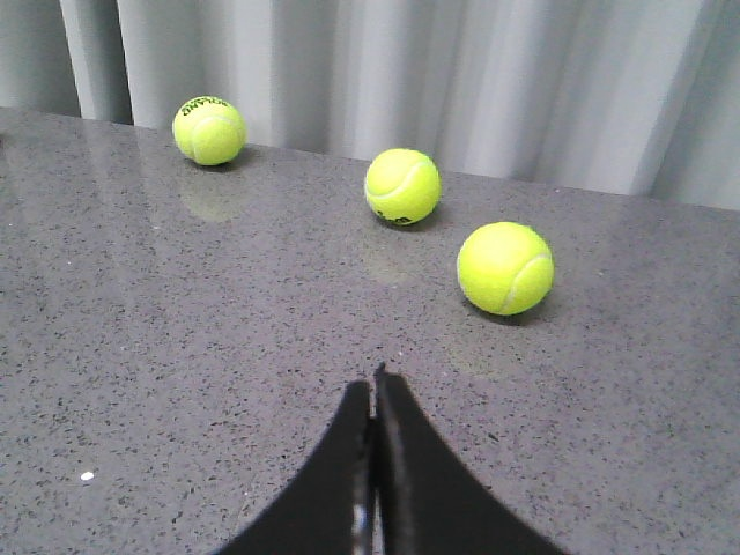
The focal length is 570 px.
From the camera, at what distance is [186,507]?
27.2 centimetres

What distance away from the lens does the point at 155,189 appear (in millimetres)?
529

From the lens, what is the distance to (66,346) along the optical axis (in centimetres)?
35.3

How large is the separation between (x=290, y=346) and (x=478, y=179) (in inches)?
12.99

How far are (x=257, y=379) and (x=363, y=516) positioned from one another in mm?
284

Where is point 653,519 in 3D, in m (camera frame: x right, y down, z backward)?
(0.145, 0.129, -0.290)

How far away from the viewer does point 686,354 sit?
0.401 meters

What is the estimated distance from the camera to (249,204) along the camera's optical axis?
0.522m

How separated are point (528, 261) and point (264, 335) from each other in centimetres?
18.4

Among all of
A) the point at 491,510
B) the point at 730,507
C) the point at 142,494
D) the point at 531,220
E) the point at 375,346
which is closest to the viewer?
the point at 491,510

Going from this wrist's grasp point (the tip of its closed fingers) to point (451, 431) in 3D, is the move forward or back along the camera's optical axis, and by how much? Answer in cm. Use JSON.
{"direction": "forward", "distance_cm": 20.7}

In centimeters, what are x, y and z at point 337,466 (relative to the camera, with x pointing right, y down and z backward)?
(-0.4, 2.9, -8.1)

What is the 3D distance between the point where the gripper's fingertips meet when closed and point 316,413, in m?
0.219

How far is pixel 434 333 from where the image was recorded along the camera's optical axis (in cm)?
39.3

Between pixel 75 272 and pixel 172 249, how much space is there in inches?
2.75

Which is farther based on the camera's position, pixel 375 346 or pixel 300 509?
pixel 375 346

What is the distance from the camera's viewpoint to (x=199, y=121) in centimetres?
53.6

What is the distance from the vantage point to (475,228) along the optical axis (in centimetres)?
52.5

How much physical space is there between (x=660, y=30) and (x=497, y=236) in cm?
30.6

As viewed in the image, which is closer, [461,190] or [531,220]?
[531,220]

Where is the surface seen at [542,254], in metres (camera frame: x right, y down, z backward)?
(0.121, -0.006, -0.392)

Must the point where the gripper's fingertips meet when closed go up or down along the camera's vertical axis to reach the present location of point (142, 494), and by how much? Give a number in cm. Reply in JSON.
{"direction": "down", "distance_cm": 7.9}

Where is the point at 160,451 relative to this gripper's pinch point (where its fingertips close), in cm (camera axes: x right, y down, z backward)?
(-11.0, 6.5, -18.0)

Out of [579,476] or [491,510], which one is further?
[579,476]

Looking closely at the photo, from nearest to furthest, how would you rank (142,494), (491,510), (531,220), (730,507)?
(491,510), (142,494), (730,507), (531,220)

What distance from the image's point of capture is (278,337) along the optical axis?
376mm

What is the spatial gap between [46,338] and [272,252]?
16.8cm
